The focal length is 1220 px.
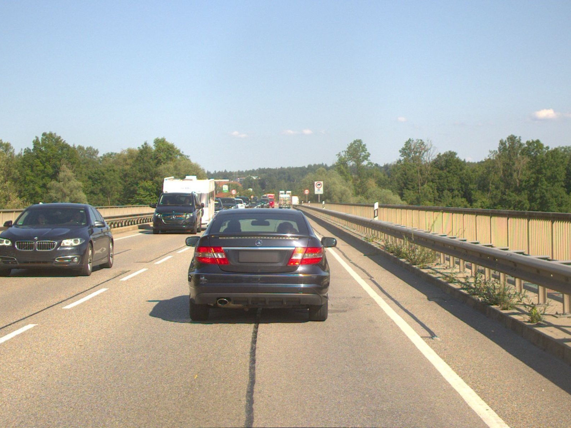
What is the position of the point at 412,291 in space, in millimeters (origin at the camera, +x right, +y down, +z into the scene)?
(2156, 1311, 20730)

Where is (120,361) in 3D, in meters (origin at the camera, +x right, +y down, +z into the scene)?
(-1.60, 1.42, 11.88)

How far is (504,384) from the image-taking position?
34.1ft

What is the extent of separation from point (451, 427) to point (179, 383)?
9.77ft

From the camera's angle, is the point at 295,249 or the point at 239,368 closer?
the point at 239,368

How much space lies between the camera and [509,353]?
1243cm

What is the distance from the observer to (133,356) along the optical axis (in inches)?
485

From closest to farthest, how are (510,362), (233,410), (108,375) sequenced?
(233,410)
(108,375)
(510,362)

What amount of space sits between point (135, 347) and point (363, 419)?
15.1ft

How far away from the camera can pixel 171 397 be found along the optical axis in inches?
382

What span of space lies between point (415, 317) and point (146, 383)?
21.9 feet

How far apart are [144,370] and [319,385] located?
1834 millimetres

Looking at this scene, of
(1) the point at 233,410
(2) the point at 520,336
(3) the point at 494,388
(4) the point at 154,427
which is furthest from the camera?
(2) the point at 520,336

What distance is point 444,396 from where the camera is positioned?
9641 millimetres

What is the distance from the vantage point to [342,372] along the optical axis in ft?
36.4

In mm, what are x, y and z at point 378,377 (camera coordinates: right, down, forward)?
(818, 1431, 10771)

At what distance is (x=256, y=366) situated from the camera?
11.6 m

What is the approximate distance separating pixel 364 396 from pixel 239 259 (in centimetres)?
418

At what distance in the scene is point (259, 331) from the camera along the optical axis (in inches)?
575

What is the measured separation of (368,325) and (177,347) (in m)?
3.15

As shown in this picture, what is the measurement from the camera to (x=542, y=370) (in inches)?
437

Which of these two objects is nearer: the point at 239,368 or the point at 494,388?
the point at 494,388

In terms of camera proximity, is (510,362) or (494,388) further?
(510,362)
